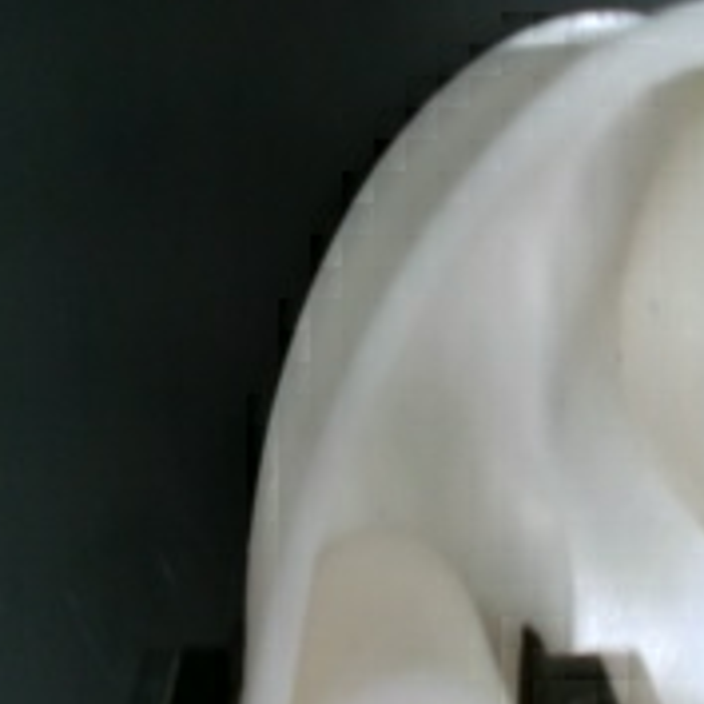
Question: At what distance from the camera does the surface at (145, 507) appear, in mm?
Answer: 100 mm

Question: At what distance from the camera does the surface at (403, 109) appear, in mm?
Answer: 93 mm

Question: At what distance from the camera does the surface at (61, 455) appear, in mm?
Answer: 99 mm

